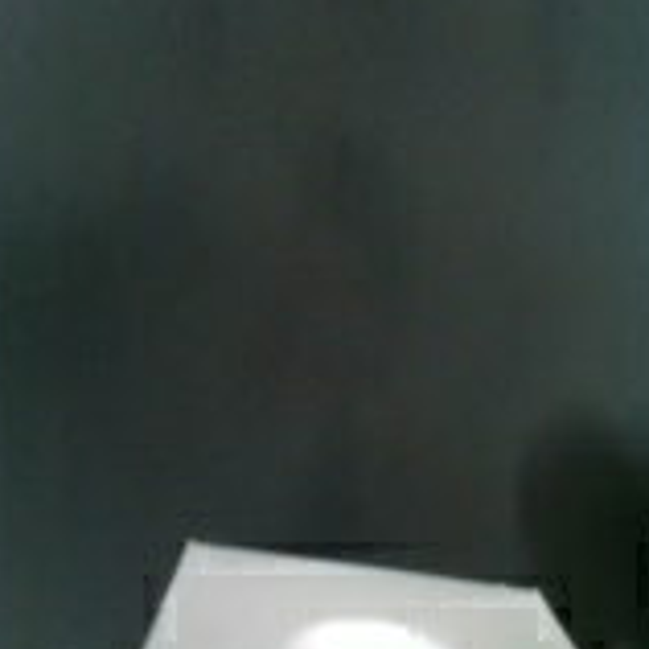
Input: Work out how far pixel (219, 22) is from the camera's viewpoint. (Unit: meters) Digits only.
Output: 0.117
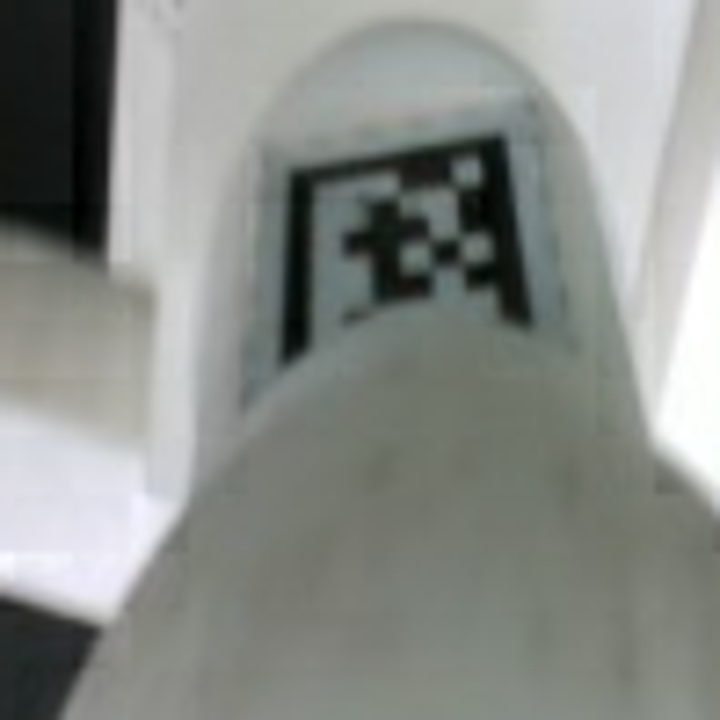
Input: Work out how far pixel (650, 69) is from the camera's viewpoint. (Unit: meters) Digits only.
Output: 0.133
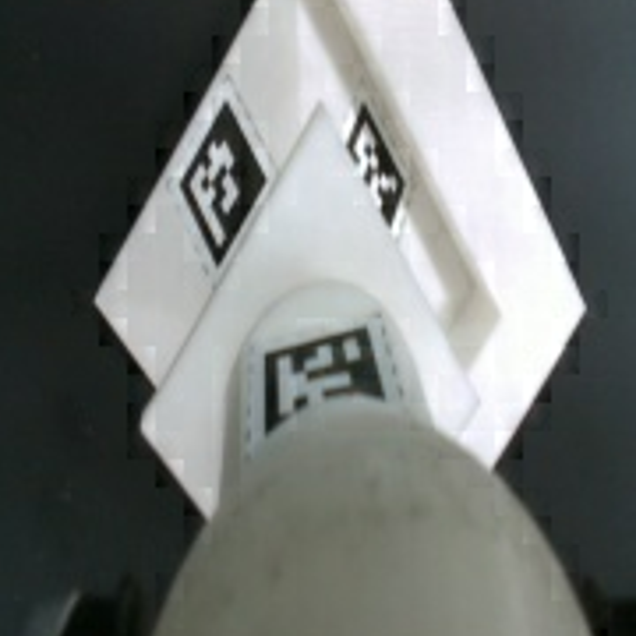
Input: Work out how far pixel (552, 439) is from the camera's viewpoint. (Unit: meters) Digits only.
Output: 0.217
